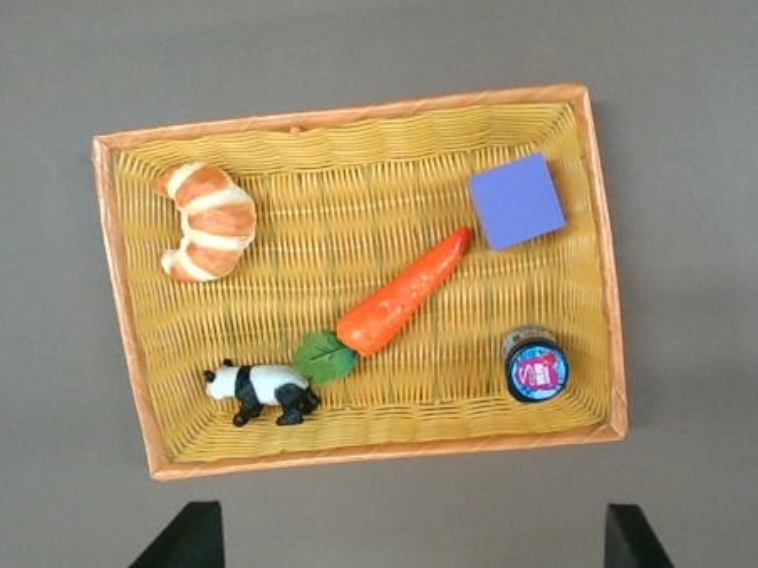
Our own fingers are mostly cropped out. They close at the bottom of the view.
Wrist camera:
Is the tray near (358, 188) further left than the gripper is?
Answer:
Yes
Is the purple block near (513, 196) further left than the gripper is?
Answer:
No
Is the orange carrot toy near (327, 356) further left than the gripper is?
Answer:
Yes
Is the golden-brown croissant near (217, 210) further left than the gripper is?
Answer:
Yes
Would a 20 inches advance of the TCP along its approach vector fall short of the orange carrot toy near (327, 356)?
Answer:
No
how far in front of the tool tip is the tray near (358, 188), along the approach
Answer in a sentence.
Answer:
Measured along the approach axis, the fingertips are short of the tray near (358, 188) by 41.3 centimeters.
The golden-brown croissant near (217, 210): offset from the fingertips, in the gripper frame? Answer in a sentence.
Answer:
In the end effector's frame, the offset from the fingertips to the golden-brown croissant near (217, 210) is 18.0 centimeters left, 10.0 centimeters up and 36.5 centimeters forward.
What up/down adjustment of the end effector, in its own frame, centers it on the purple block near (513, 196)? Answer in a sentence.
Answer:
The TCP, moving up or down in gripper coordinates to center on the purple block near (513, 196), needs to go 10.9 centimeters up.
